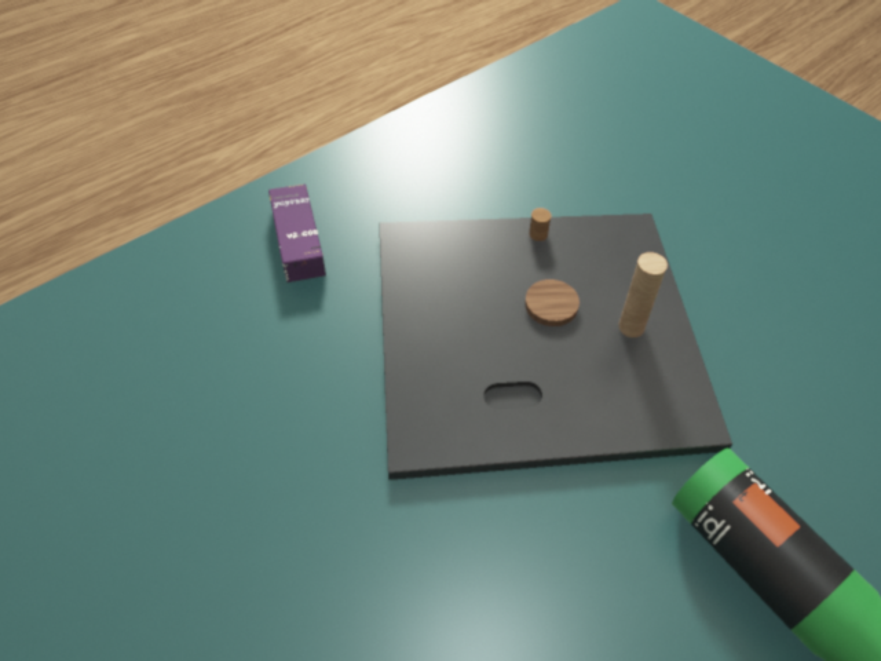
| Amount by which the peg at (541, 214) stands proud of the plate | 2.0 centimeters |
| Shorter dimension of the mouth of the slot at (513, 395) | 1.9 centimeters |
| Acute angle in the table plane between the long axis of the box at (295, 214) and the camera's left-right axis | 75° |
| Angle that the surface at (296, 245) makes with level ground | 0° |
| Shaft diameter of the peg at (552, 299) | 3.6 centimeters |
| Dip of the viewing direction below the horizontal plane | 52° |
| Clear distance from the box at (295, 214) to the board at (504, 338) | 3.8 centimeters |
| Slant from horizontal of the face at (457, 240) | 0° |
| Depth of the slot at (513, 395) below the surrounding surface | 0.5 centimeters |
